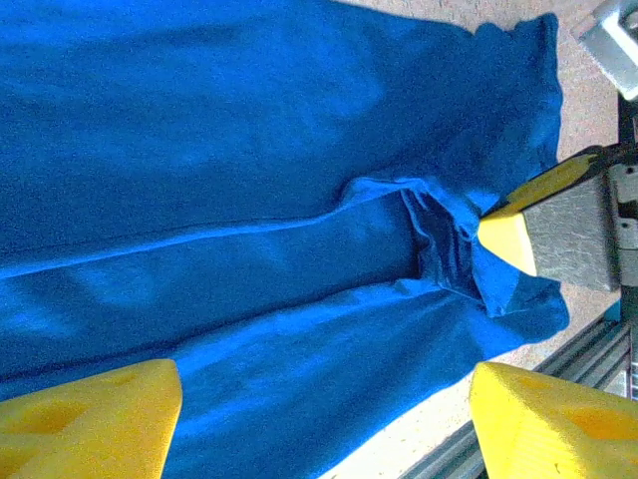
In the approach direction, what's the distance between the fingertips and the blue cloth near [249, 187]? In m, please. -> 0.104
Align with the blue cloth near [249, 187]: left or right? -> left
